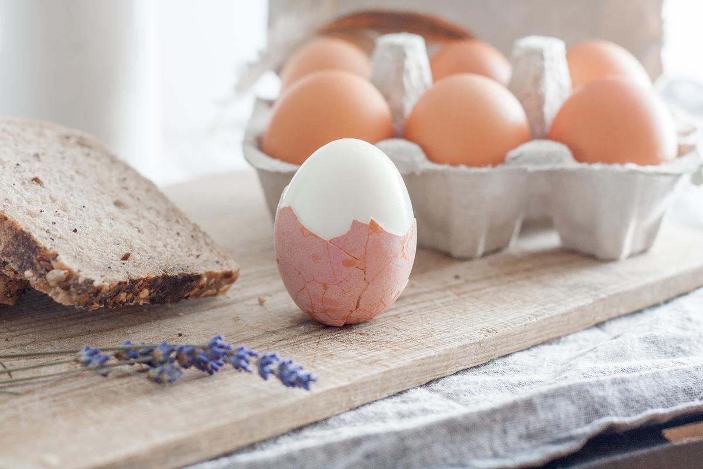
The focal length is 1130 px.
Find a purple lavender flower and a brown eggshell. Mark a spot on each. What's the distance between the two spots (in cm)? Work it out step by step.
Purple lavender flower: pixel (198, 359), depth ≈ 31.3 cm
Brown eggshell: pixel (342, 268), depth ≈ 33.4 cm
Gap across the image ≈ 4.7 cm
Depth gap = 33.4 − 31.3 = 2.1 cm
Distance = √(gap across the image² + depth gap²) = √(4.7² + 2.1²) = 5.1 cm
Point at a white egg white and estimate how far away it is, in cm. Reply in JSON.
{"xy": [348, 190], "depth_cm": 33.1}
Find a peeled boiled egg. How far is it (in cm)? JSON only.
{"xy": [345, 234], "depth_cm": 33.1}
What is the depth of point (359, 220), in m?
0.331
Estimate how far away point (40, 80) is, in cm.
49.0
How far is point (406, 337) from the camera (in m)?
0.348
